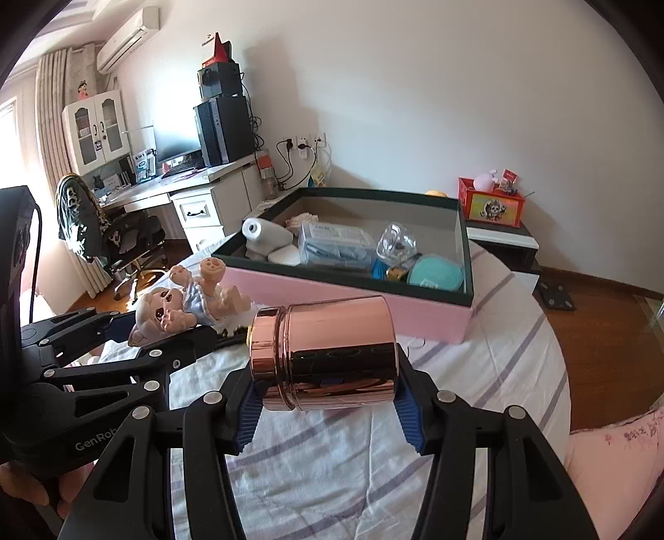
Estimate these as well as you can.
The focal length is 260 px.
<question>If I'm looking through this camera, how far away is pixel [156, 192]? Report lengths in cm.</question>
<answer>110.6</answer>
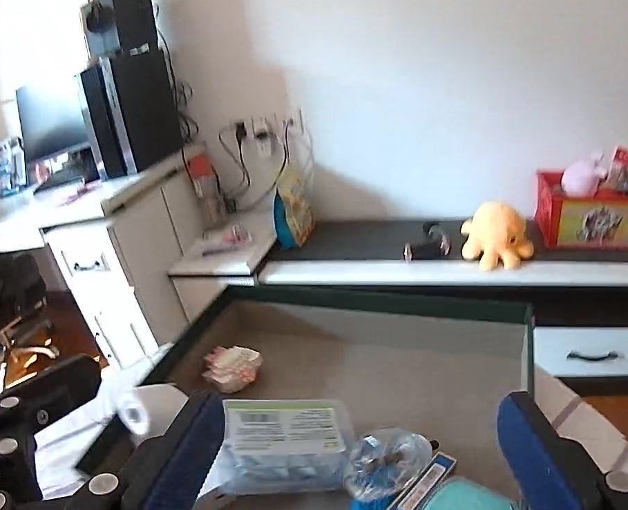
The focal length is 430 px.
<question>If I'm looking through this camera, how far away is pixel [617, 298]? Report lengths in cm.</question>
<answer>95.9</answer>
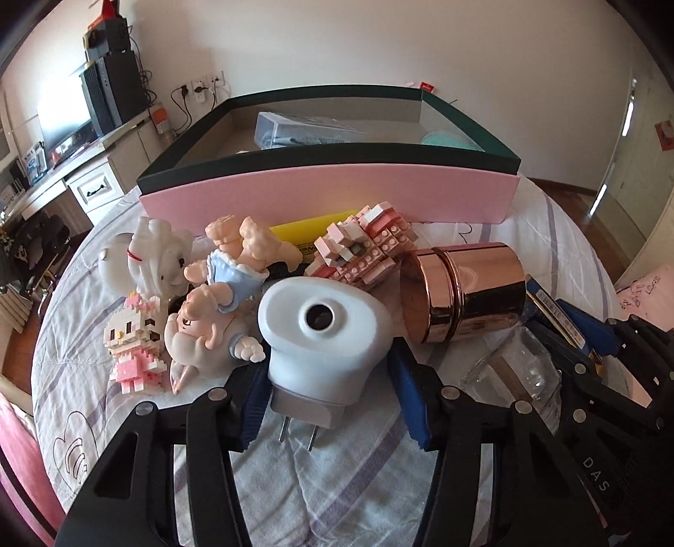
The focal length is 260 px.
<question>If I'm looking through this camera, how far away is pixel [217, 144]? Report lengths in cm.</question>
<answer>26.7</answer>
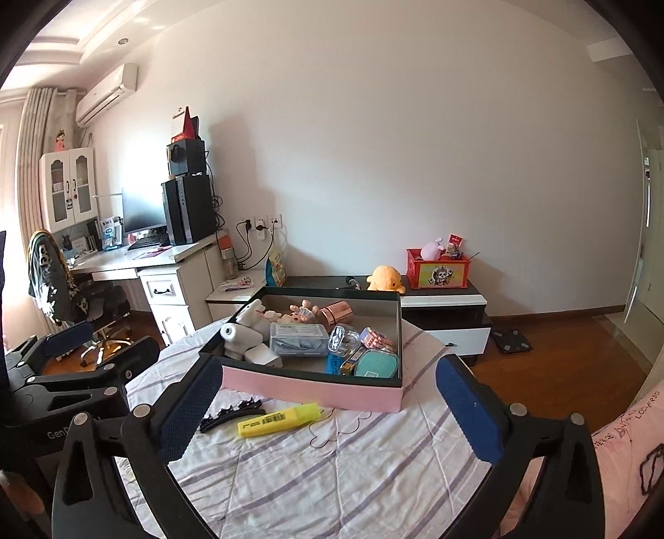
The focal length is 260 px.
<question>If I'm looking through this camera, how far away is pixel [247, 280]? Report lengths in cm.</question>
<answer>139.1</answer>
